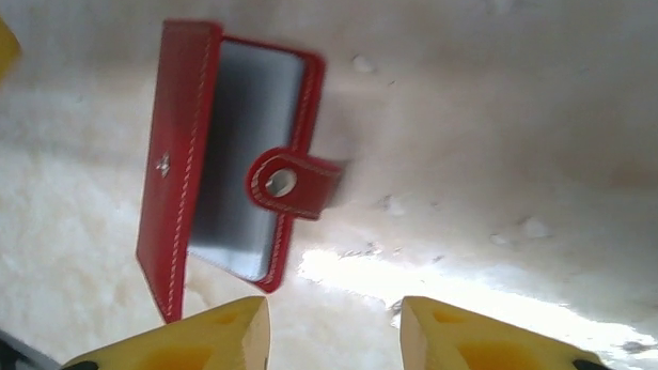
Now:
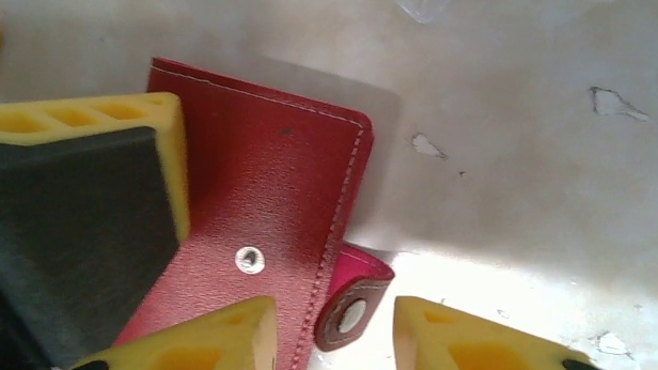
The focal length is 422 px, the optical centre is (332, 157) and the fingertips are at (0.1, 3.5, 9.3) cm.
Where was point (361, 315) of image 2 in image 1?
[294, 183]
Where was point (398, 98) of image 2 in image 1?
[340, 30]
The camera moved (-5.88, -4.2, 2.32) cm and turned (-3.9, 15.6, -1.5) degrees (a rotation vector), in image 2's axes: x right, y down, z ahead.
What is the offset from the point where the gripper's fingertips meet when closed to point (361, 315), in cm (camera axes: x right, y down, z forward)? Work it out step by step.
Same point in image 1: (294, 183)
Lens distortion: small
Without the rotation = (294, 183) rotated by (3.9, -15.6, 1.5) degrees = (172, 152)
Disparity in x = 172 - 361 = -189 px
Pixels from centre = 172 - 332 = -160 px
Depth = (focal length * move right - pixels from centre * move ahead) / disparity = (422 * (-5.88) - (-160) * 2.32) / (-189) = (-2481.36 - (-371.2)) / (-189) = -2110.16 / (-189) = 11.2 cm
Right of the camera = (x - centre x) * depth / focal length = (361 - 332) * 11.2 / 422 = 0.8 cm
Down from the camera = (y - centre y) * depth / focal length = (315 - 157) * 11.2 / 422 = 4.2 cm
From the fingertips = (right, down, depth) - fingertips = (0.8, 4.2, 11.2) - (0.1, 3.5, 9.3) = (0.7, 0.7, 1.9) cm
Would closing now pinch that exact spot? maybe
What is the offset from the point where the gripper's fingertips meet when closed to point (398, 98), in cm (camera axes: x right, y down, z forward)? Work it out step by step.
Same point in image 1: (340, 30)
Lens distortion: small
Without the rotation = (340, 30) rotated by (3.9, -15.6, 1.5) degrees = (225, -8)
Disparity in x = 225 - 398 = -173 px
Pixels from centre = 225 - 332 = -107 px
Depth = (focal length * move right - pixels from centre * move ahead) / disparity = (422 * (-5.88) - (-107) * 2.32) / (-173) = (-2481.36 - (-248.24)) / (-173) = -2233.12 / (-173) = 12.9 cm
Right of the camera = (x - centre x) * depth / focal length = (398 - 332) * 12.9 / 422 = 2.0 cm
Down from the camera = (y - centre y) * depth / focal length = (98 - 157) * 12.9 / 422 = -1.8 cm
From the fingertips = (right, down, depth) - fingertips = (2.0, -1.8, 12.9) - (0.1, 3.5, 9.3) = (1.9, -5.3, 3.6) cm
Would closing now pinch that exact spot? no
